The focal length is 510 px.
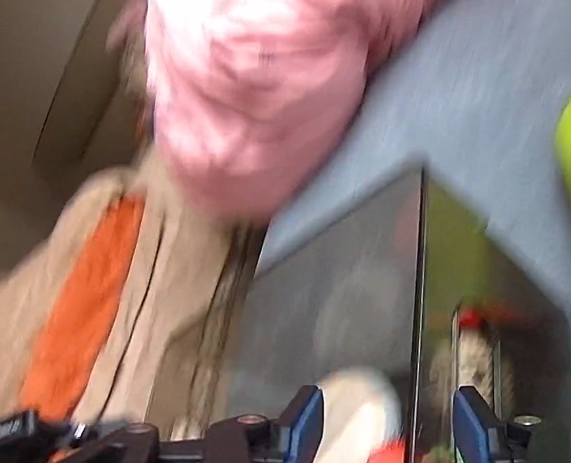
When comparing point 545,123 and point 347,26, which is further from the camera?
point 347,26

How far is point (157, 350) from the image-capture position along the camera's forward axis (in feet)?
2.998

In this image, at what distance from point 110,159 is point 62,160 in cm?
32.5

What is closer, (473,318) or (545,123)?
(473,318)

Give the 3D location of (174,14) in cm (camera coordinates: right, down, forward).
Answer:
(-16.5, -30.3, 66.6)

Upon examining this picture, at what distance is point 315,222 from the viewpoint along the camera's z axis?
0.629 meters

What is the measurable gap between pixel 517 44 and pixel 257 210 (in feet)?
1.398

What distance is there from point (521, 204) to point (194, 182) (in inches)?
19.86

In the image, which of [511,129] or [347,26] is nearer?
[511,129]

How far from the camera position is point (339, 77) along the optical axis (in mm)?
606

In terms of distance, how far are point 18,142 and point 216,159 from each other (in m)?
2.433

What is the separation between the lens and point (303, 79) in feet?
1.906

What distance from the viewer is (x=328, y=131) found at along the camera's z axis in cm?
66.1

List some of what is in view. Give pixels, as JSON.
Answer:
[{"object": "box", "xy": [355, 254]}]

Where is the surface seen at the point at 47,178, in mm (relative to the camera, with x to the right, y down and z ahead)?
(-1413, -332, 2778)

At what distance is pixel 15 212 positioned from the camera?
3.033 m

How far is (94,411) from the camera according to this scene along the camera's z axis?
78.6 centimetres

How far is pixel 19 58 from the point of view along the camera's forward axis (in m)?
2.186
